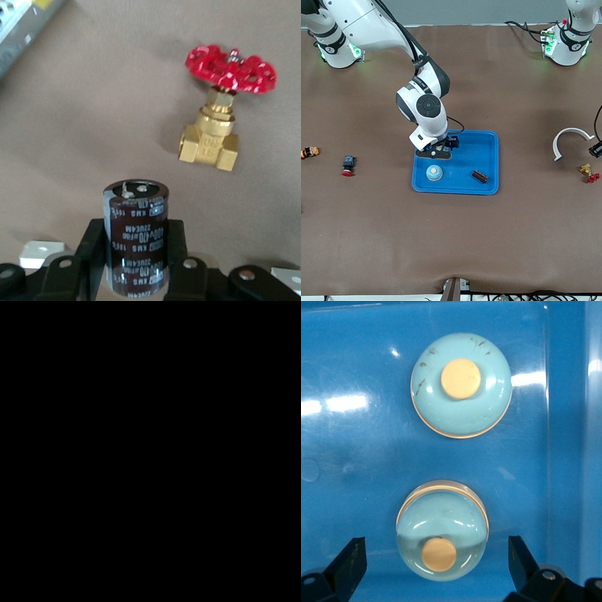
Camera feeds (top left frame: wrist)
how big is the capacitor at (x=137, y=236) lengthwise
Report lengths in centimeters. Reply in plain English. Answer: Around 5.2 centimetres, longest side.
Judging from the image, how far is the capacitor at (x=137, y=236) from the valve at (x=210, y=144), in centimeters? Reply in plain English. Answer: 8.3 centimetres
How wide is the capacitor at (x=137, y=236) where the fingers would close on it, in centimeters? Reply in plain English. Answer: Approximately 2.6 centimetres.
